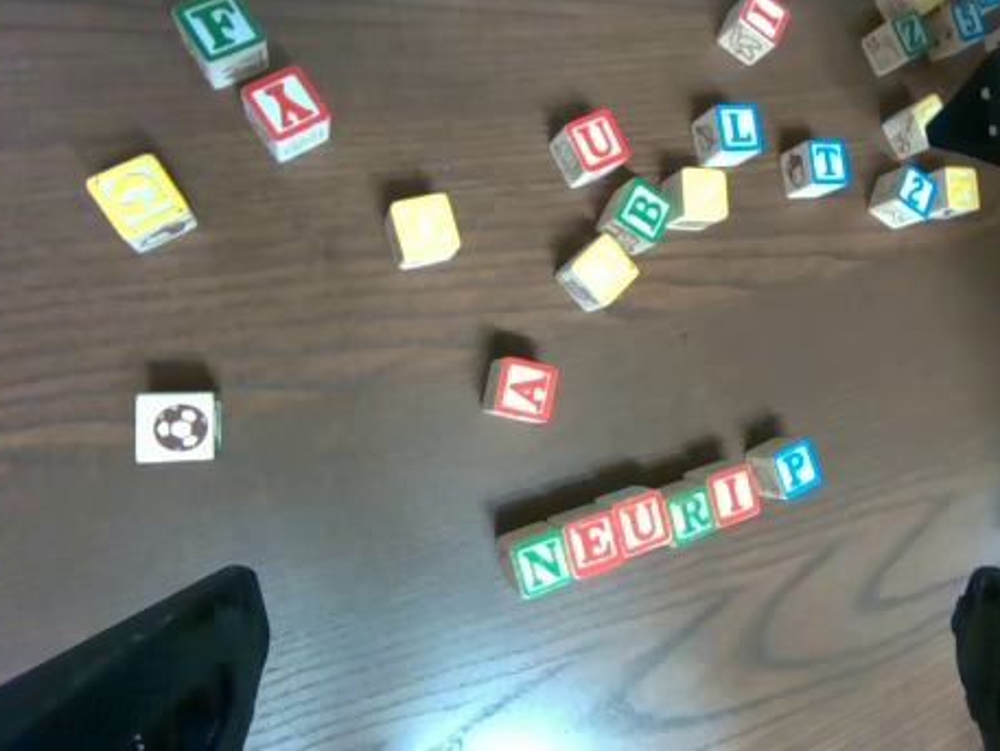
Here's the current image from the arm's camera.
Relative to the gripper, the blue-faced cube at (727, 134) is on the right.
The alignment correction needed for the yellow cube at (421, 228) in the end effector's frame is 0.09 m left and 0.03 m down.
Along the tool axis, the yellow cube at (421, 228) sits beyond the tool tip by 0.29 m.
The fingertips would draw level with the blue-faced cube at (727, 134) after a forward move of 0.38 m.
